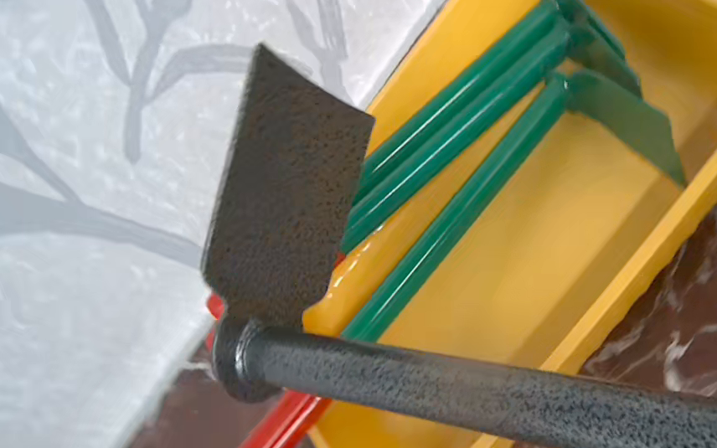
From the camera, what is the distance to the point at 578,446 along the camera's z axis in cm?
14.9

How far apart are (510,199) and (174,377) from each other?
1.307 feet

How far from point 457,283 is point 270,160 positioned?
21.8cm

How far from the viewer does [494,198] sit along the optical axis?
16.85 inches

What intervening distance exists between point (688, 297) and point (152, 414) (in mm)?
533

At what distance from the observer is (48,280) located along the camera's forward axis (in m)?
0.577

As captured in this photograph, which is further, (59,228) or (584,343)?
(59,228)

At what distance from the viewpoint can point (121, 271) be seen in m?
0.601

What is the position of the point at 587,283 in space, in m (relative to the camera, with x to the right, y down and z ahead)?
(0.153, 0.036, 0.352)

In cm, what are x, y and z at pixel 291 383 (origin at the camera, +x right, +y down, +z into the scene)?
(-2.4, 5.8, 22.7)

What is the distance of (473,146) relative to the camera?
0.451 m

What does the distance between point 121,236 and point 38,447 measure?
0.779 ft

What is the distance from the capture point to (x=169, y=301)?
2.095 feet

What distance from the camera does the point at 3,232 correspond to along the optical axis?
543mm

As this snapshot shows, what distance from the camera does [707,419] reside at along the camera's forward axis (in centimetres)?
12.7

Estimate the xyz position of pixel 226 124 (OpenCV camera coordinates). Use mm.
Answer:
(-110, -82, 579)

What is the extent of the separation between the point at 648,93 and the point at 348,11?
11.96 inches

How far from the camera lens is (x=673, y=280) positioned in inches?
12.58

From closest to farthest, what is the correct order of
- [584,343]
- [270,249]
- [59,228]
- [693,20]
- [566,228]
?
[270,249], [584,343], [693,20], [566,228], [59,228]

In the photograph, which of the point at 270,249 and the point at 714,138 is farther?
the point at 714,138

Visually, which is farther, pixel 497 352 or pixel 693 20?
pixel 497 352

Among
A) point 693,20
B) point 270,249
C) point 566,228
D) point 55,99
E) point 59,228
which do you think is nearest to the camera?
point 270,249

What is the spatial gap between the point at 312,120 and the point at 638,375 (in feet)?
0.768
